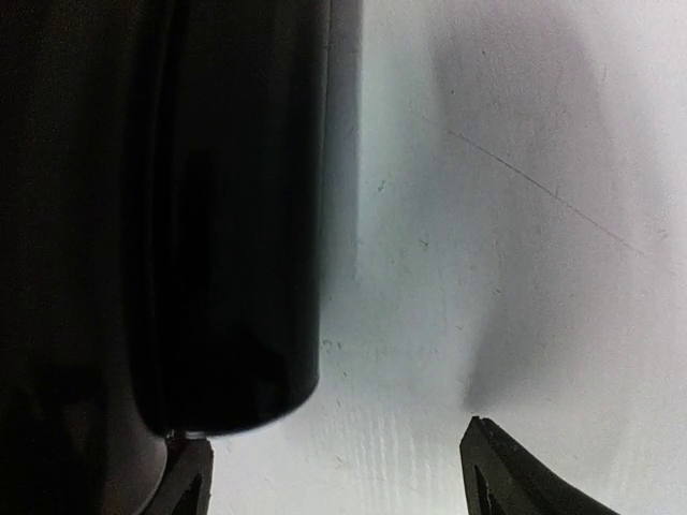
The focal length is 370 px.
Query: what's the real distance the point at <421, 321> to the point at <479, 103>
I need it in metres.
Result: 0.065 m
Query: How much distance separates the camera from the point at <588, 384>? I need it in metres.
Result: 0.084 m
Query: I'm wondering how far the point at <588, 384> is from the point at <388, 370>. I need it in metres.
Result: 0.062 m
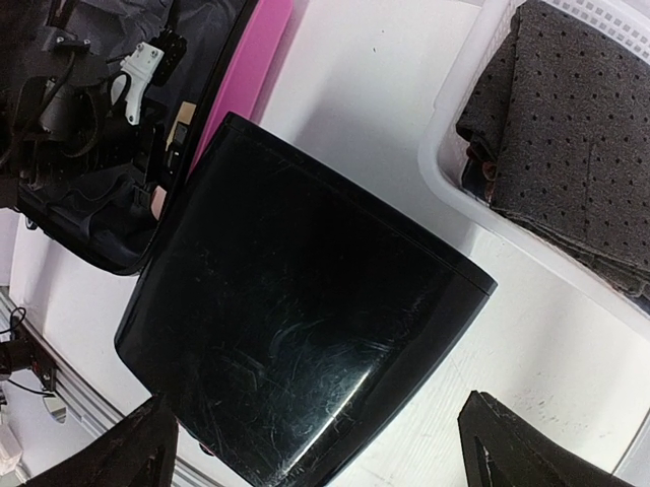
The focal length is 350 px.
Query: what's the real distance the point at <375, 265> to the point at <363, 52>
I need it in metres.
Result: 0.300 m
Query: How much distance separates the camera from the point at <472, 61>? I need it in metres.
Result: 0.228 m
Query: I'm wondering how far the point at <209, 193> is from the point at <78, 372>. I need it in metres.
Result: 0.534 m
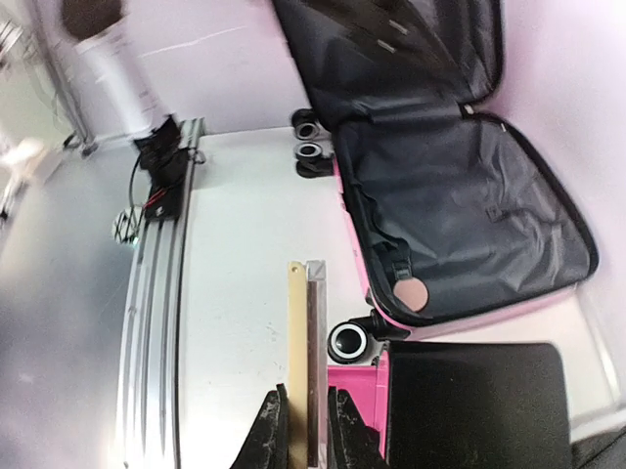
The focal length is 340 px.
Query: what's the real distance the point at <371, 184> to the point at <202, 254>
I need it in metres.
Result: 0.330 m
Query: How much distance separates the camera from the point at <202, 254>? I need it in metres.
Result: 0.556 m
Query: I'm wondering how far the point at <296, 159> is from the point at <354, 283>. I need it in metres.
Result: 0.304 m
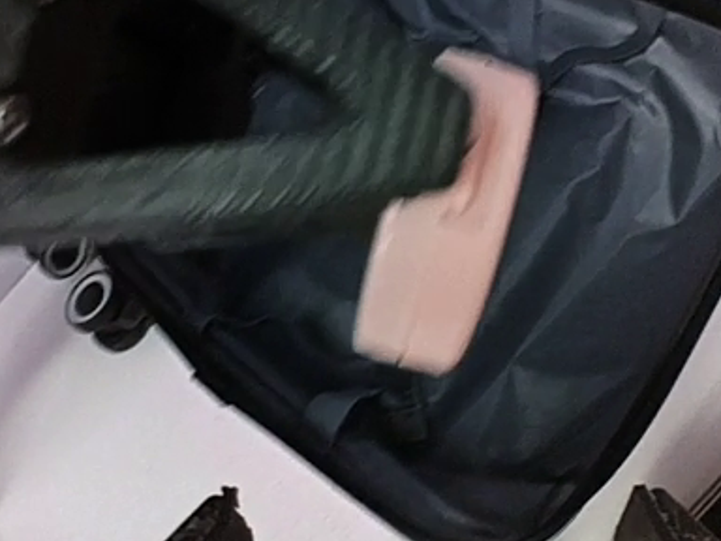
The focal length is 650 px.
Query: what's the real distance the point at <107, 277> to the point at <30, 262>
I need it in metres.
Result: 0.167 m
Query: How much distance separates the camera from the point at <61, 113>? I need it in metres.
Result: 0.088 m
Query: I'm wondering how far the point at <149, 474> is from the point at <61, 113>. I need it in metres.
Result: 0.435 m
